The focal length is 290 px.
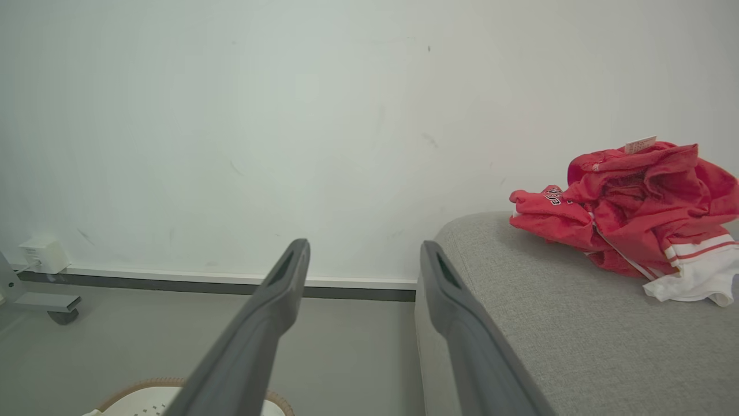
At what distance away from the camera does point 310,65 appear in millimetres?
513

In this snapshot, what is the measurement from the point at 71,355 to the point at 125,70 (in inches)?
25.55

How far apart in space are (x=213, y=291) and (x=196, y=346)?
184 mm

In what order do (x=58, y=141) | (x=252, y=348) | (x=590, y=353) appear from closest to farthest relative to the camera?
1. (x=252, y=348)
2. (x=590, y=353)
3. (x=58, y=141)

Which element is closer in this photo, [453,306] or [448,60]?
[453,306]

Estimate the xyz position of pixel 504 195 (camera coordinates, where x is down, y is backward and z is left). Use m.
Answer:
(-0.079, -0.608, -0.299)

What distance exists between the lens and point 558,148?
0.553 metres

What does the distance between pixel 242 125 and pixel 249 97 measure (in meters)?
0.057

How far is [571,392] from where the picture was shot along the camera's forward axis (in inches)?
8.35

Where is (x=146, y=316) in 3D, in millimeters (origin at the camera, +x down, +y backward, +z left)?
(225, -727, 584)

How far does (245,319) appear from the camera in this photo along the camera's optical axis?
0.074m

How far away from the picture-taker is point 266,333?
0.244 feet

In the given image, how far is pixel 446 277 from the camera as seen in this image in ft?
0.296

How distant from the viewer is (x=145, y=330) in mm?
685

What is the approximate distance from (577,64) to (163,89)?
783mm

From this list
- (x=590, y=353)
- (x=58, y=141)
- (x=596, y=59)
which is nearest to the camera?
(x=590, y=353)

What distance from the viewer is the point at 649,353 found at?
0.219 meters

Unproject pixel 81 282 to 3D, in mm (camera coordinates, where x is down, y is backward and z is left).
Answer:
(152, -798, 848)

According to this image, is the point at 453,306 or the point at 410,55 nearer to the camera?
the point at 453,306

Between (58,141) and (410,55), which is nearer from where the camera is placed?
(410,55)

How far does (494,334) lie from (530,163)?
61.3 centimetres

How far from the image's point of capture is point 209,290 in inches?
31.39

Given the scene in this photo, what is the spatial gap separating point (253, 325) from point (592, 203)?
1.213 ft
